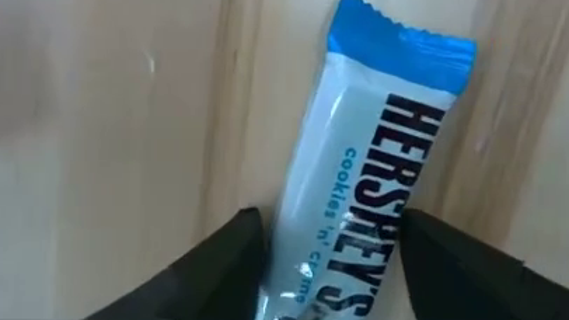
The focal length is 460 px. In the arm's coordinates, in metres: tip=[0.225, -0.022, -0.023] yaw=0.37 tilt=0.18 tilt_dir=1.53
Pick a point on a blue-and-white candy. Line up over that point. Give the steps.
Blue-and-white candy: at (363, 194)
Where the gripper would land: (331, 228)
Offset right in the image ~ 0.003 m
Offset up in the image ~ 0.014 m
Image right, in the arm's axes = (cos(yaw), sin(yaw)) = (cos(0.37), sin(0.37)) = (0.932, 0.362)
Image up, in the arm's axes = (-sin(yaw), cos(yaw)) = (-0.362, 0.932)
Move = offset right * image right + offset up * image up = 0.003 * (0.932, 0.362) + 0.014 * (-0.362, 0.932) = (-0.002, 0.014) m
Target = tip + move = (0.225, -0.022) + (-0.002, 0.014) = (0.223, -0.008) m
Distance to move = sqrt((-0.002)**2 + 0.014**2) = 0.014 m
Already lined up (within 0.02 m)? 0.014 < 0.02, so yes
